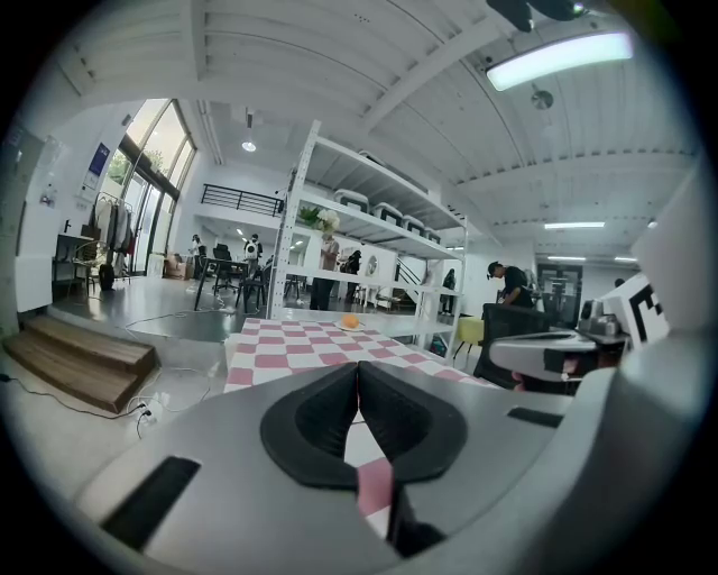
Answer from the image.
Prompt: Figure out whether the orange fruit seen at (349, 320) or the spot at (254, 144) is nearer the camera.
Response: the orange fruit seen at (349, 320)

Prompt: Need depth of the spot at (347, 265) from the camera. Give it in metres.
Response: ~5.231 m

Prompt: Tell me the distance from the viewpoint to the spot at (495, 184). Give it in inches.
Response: ~83.6 in

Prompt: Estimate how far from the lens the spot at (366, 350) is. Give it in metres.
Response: ~0.570 m

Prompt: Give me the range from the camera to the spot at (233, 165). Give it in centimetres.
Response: ~439.0 cm

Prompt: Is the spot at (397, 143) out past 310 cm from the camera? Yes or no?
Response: no

